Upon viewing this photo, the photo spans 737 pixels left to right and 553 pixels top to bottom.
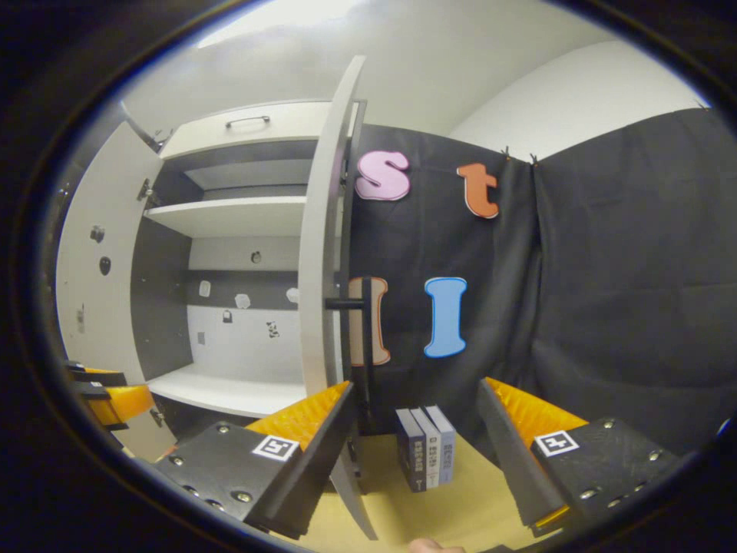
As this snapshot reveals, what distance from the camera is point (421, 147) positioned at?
2.869ft

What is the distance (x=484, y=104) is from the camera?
1367mm

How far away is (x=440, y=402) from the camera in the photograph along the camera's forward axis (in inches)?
31.72

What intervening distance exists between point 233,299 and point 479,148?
1.159 metres

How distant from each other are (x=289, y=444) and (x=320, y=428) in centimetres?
2.4

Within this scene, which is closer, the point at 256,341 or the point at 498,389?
the point at 498,389

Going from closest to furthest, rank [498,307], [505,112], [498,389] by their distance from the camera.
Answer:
1. [498,389]
2. [498,307]
3. [505,112]

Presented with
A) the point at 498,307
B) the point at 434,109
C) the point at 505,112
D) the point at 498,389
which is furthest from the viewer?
the point at 434,109

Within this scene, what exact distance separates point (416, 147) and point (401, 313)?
754 mm

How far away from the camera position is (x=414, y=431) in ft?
1.510

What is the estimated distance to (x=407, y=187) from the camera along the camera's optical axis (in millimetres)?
834

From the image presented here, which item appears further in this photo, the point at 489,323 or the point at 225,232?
the point at 489,323

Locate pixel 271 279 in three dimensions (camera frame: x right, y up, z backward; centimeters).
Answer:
(-28.4, -1.0, -67.5)

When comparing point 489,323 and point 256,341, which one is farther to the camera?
point 489,323

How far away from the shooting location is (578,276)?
0.587m

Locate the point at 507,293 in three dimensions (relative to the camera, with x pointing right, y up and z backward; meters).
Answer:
(0.486, -0.069, -0.765)

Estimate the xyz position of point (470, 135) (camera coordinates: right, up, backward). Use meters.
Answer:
(0.763, 1.327, -1.573)

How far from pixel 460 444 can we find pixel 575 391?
18.48 inches

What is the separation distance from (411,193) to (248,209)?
58.7 cm

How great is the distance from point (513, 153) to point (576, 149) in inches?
14.42

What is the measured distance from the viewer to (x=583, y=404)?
459 mm

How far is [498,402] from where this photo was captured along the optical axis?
99 millimetres

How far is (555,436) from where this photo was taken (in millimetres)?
51
